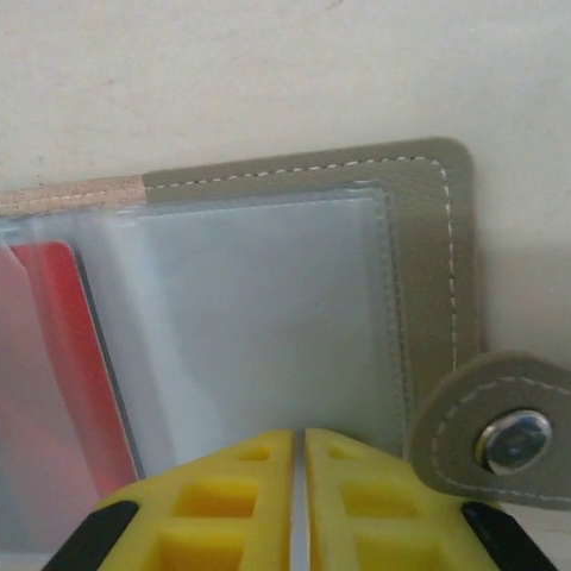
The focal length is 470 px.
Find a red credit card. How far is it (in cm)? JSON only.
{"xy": [12, 308], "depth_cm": 10.5}
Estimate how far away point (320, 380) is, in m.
0.09
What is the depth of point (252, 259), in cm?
8.4
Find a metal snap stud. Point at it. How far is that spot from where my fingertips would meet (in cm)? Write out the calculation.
Where the fingertips would meet: at (300, 452), depth ≈ 9.4 cm
Metal snap stud: at (514, 440), depth ≈ 6.2 cm
Ahead = object depth - fingertip depth = 6.2 - 9.4 = -3.2 cm
Right of the fingertips ≈ 2.8 cm
Down from the fingertips ≈ -1.3 cm
Total distance = sqrt(ahead^2 + right^2 + down^2) = sqrt((-3.2)^2 + 2.8^2 + (-1.3)^2) = 4.4 cm
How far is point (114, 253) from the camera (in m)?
0.09
